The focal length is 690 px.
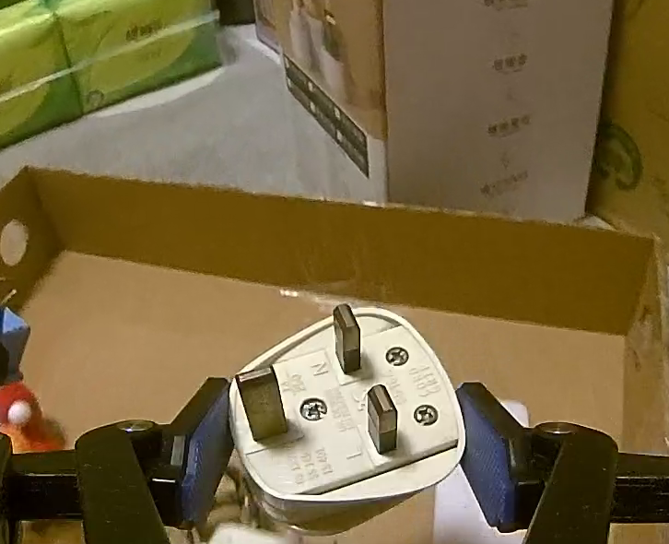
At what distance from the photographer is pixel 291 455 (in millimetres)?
124

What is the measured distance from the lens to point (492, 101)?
11.87 inches

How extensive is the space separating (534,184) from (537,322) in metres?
0.074

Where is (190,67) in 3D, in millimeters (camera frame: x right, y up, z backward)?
(-121, 169, -548)

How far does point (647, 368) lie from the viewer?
248mm

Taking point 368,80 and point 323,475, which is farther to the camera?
point 368,80

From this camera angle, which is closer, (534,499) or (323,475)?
(534,499)

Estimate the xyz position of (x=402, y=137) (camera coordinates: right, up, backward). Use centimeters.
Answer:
(2.9, 5.8, -29.4)

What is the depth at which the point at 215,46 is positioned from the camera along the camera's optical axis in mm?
553

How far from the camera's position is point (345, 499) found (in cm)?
11.8

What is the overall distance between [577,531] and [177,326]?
294 mm

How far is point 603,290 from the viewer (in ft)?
0.975

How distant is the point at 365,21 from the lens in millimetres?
262

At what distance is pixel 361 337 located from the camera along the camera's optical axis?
140 millimetres

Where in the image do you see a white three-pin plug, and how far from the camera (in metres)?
[343,424], 0.127 metres

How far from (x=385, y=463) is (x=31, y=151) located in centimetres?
46.2

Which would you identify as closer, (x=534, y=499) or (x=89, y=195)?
(x=534, y=499)

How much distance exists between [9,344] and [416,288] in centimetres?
19.5
